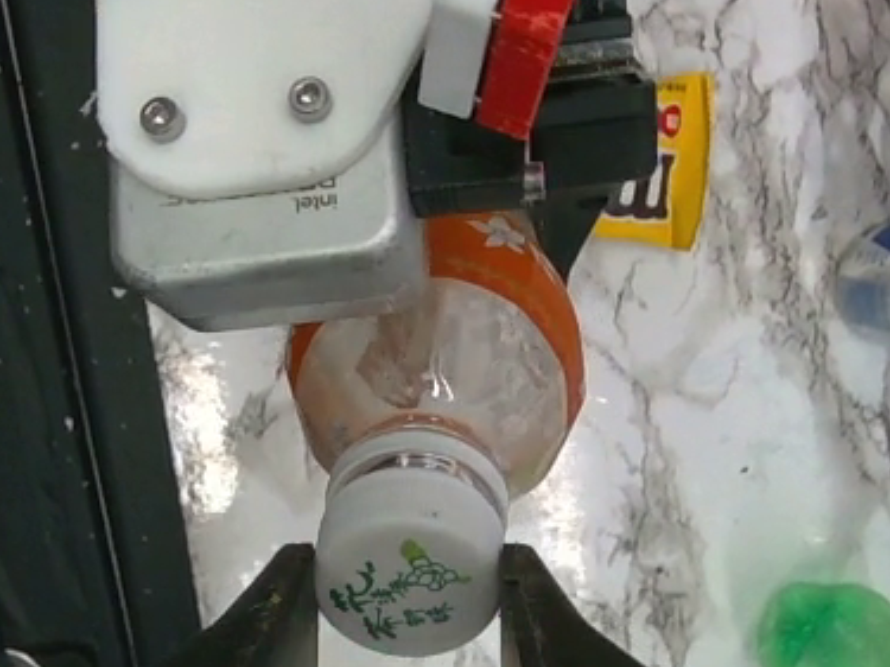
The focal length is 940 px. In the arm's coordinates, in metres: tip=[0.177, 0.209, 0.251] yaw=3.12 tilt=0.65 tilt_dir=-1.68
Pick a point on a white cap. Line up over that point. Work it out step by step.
White cap: at (414, 518)
Where the gripper would land: (412, 564)
Gap right in the image: about 0.001 m
Gap up in the image: about 0.012 m
Image right, in the arm's axes = (cos(yaw), sin(yaw)) = (cos(3.12), sin(3.12)) = (-1.000, 0.022)
Image up, in the arm's axes = (-sin(yaw), cos(yaw)) = (-0.022, -1.000)
Move = gap right * image right + gap up * image up = 0.001 * (-1.000, 0.022) + 0.012 * (-0.022, -1.000) = (-0.001, -0.012) m
New position = tip + move = (0.177, 0.209) + (-0.001, -0.012) = (0.176, 0.197) m
Distance to move = sqrt((-0.001)^2 + (-0.012)^2) = 0.012 m
Lined up to begin with (within 0.02 m)? 0.012 < 0.02, so yes
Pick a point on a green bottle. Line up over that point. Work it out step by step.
Green bottle: at (841, 656)
Where the gripper would land: (412, 564)
Gap right in the image: about 0.170 m
Gap up in the image: about -0.110 m
Image right, in the arm's axes = (cos(yaw), sin(yaw)) = (cos(3.12), sin(3.12)) = (-1.000, 0.022)
Image up, in the arm's axes = (-sin(yaw), cos(yaw)) = (-0.022, -1.000)
Move = gap right * image right + gap up * image up = 0.170 * (-1.000, 0.022) + (-0.110) * (-0.022, -1.000) = (-0.168, 0.114) m
New position = tip + move = (0.177, 0.209) + (-0.168, 0.114) = (0.009, 0.323) m
Distance to move = sqrt((-0.168)^2 + 0.114^2) = 0.203 m
Lined up to begin with (within 0.02 m)? 0.203 >= 0.02, so no
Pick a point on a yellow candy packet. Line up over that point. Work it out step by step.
Yellow candy packet: at (658, 210)
Where the gripper would land: (412, 564)
Gap right in the image: about 0.103 m
Gap up in the image: about 0.059 m
Image right, in the arm's axes = (cos(yaw), sin(yaw)) = (cos(3.12), sin(3.12)) = (-1.000, 0.022)
Image up, in the arm's axes = (-sin(yaw), cos(yaw)) = (-0.022, -1.000)
Move = gap right * image right + gap up * image up = 0.103 * (-1.000, 0.022) + 0.059 * (-0.022, -1.000) = (-0.104, -0.057) m
New position = tip + move = (0.177, 0.209) + (-0.104, -0.057) = (0.073, 0.152) m
Distance to move = sqrt((-0.104)^2 + (-0.057)^2) = 0.119 m
Lined up to begin with (within 0.02 m)? 0.119 >= 0.02, so no
